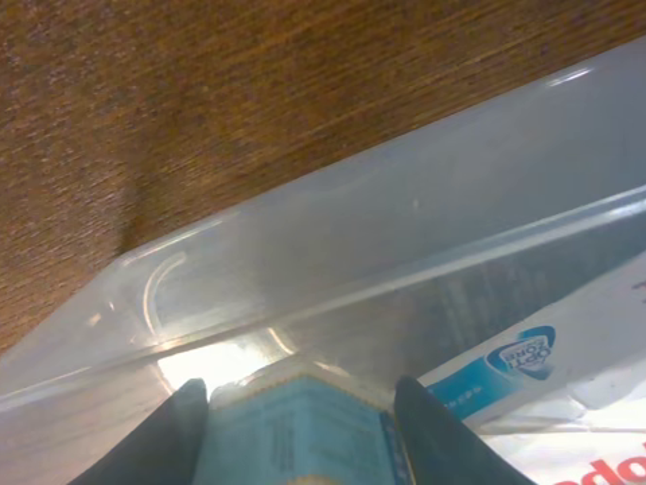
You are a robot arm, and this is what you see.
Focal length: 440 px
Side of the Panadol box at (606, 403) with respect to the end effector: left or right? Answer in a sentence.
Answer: To grasp the Panadol box at (606, 403), the jaws have to slide right.
